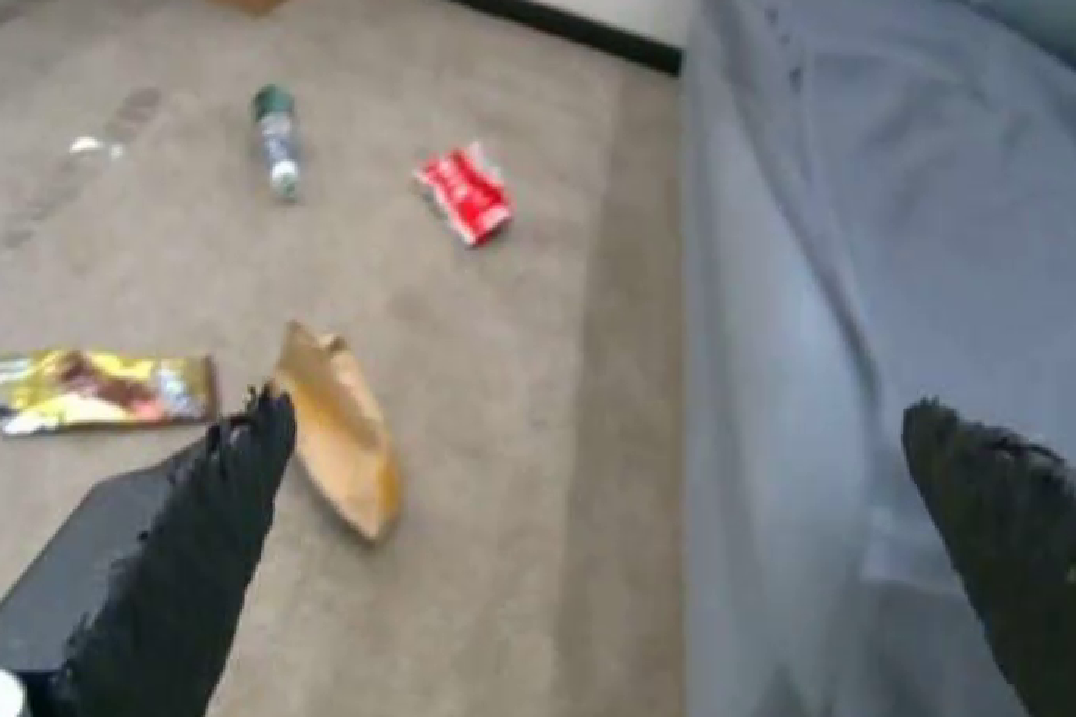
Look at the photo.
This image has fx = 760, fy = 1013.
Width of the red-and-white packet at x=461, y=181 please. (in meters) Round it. 0.10
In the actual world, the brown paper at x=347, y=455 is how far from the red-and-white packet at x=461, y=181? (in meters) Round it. 0.50
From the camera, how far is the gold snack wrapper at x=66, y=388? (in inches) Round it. 26
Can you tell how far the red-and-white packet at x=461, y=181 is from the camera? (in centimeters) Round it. 106
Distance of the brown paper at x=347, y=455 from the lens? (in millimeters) 650
